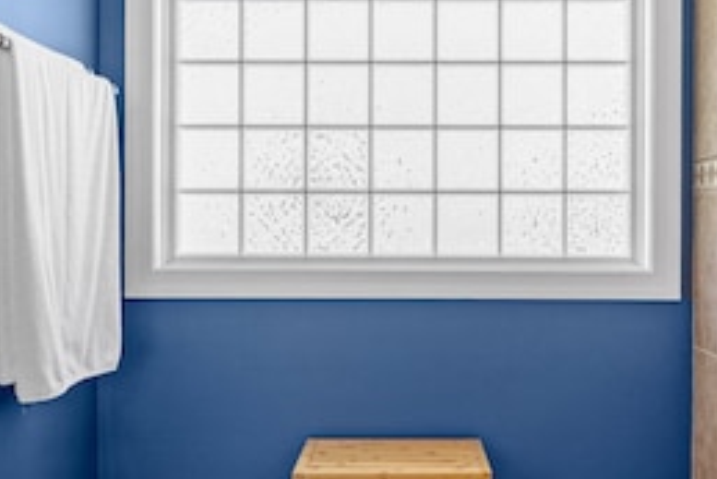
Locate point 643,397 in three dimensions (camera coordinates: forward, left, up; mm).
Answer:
(2669, -833, -459)

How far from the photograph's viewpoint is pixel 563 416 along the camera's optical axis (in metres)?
2.68

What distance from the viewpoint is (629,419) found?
8.77 ft

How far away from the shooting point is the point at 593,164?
280cm

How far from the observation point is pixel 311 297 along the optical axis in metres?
2.70

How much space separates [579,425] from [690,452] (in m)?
0.33

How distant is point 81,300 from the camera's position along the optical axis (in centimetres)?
208

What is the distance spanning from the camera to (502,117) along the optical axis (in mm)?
2804

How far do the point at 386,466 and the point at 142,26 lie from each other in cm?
145

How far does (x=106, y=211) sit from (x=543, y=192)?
130cm

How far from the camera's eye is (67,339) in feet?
6.51

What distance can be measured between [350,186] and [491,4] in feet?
2.32

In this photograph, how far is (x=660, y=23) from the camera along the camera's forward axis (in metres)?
2.67

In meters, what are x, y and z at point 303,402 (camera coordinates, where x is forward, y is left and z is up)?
(2.70, 0.16, -0.48)

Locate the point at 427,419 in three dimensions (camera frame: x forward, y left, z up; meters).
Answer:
(2.69, -0.20, -0.53)

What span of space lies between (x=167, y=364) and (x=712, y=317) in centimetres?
155

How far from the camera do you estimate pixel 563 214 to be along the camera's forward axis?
110 inches

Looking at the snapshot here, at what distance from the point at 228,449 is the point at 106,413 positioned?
374 millimetres
